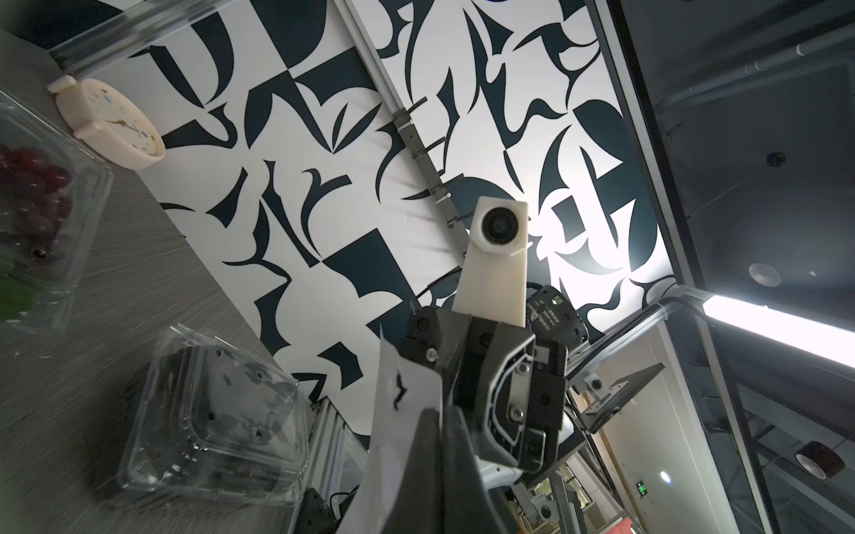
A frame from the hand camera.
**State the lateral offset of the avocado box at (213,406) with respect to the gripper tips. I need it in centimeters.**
left 22.1

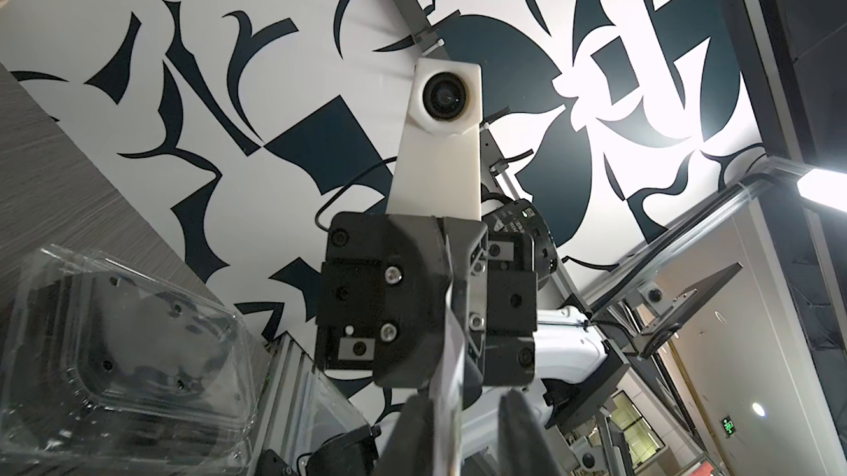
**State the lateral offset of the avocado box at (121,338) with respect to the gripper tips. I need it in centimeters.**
left 25.9

